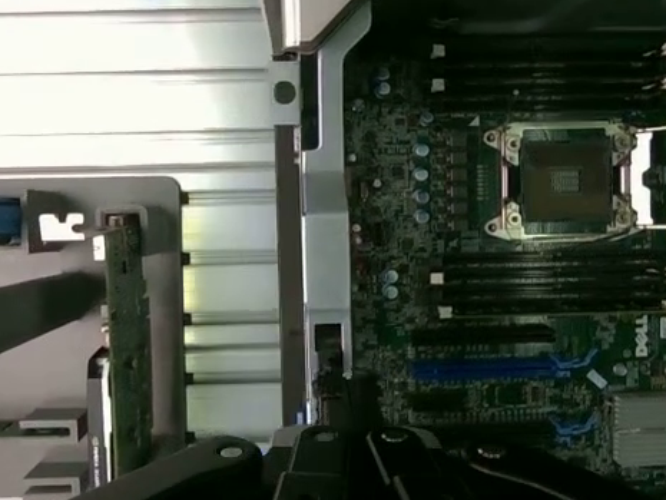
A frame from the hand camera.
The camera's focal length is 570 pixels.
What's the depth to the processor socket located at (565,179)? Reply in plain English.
The estimated depth of the processor socket located at (565,179) from the camera is 14 inches.

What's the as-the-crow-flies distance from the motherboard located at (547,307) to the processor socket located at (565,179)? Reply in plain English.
The direct distance between the motherboard located at (547,307) and the processor socket located at (565,179) works out to 3 inches.

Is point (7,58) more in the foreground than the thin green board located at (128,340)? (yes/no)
No.

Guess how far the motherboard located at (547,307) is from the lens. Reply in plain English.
The camera is separated from the motherboard located at (547,307) by 14 inches.

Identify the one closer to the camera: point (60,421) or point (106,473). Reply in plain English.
The nearer to the camera, of point (60,421) and point (106,473), is point (106,473).

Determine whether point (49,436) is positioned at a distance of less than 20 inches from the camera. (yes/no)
Yes.

